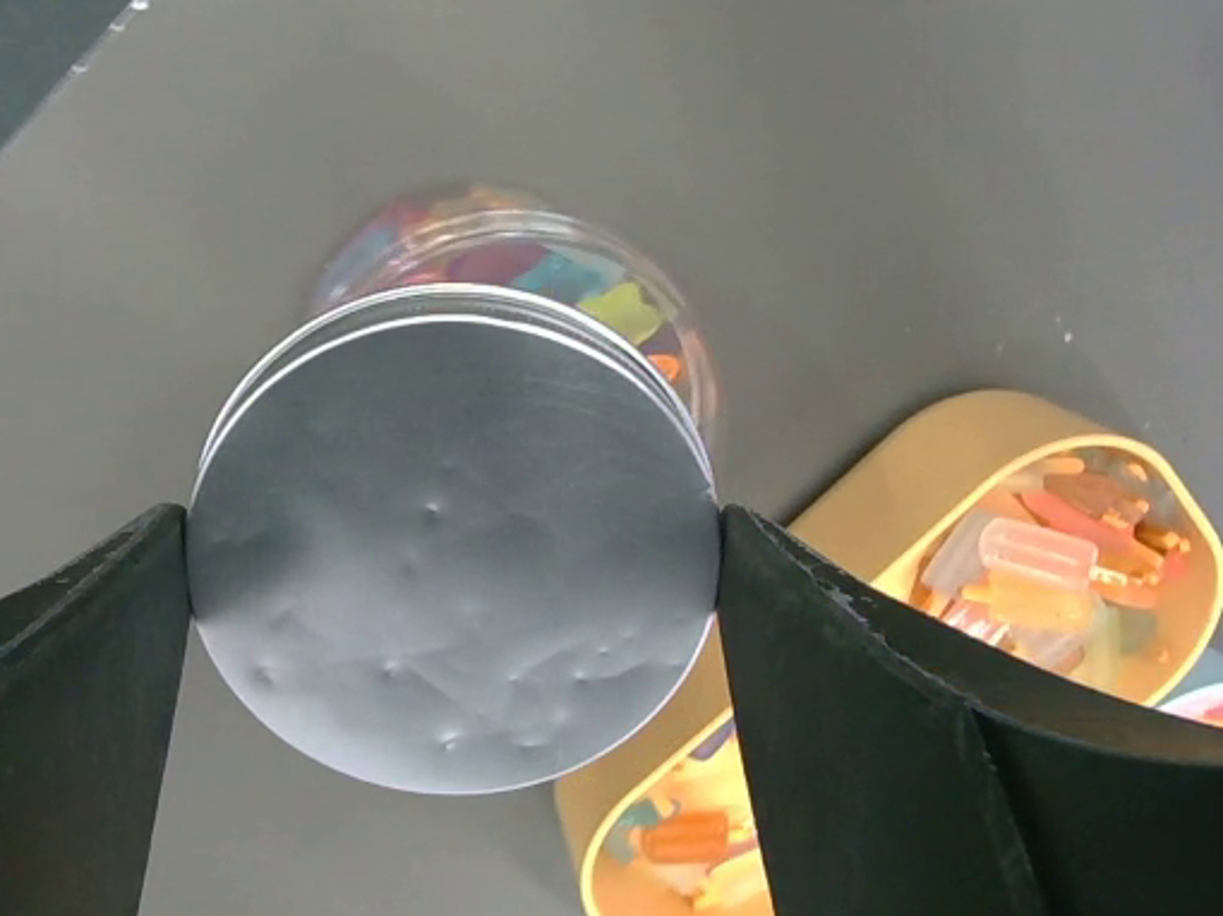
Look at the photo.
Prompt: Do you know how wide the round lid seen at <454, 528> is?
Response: 78 millimetres

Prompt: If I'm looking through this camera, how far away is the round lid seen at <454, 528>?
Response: 136 millimetres

